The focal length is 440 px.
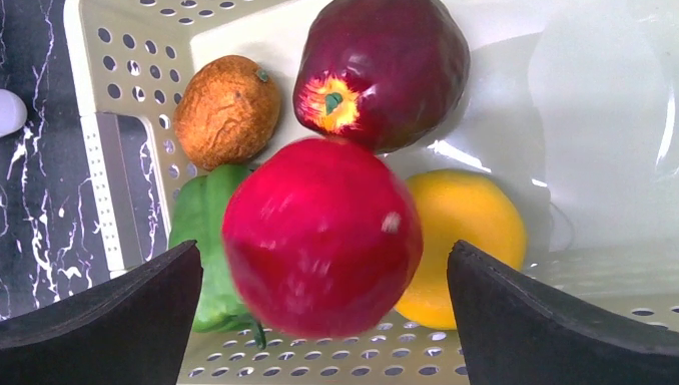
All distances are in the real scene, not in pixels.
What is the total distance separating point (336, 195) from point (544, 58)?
143 mm

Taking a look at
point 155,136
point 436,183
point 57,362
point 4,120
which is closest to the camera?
point 57,362

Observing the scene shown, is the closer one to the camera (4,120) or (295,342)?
(295,342)

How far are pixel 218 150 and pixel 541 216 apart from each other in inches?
6.82

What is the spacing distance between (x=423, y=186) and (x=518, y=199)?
60 mm

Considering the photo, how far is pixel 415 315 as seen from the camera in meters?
0.197

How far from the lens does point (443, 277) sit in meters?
0.189

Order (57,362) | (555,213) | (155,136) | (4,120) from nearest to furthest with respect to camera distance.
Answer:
(57,362) < (555,213) < (155,136) < (4,120)

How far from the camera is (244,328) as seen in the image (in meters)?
0.244

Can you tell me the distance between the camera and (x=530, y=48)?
0.217 metres

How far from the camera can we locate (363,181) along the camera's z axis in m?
0.146

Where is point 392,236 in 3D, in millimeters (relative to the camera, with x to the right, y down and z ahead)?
(17, 14, 145)

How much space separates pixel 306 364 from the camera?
204 millimetres

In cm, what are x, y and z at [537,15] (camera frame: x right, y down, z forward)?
(9.8, -8.7, 21.5)

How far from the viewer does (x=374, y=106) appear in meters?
0.165

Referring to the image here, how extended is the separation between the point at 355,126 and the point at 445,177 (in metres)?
0.055

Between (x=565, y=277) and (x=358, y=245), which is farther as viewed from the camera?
(x=565, y=277)

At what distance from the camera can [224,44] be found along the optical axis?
0.893ft

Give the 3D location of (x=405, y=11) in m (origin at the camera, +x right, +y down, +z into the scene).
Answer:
(0.025, -0.069, 0.164)

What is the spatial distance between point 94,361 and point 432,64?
143 millimetres

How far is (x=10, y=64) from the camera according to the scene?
0.341 m

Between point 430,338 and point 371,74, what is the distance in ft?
0.414

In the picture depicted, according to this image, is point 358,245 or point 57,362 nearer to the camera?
point 57,362
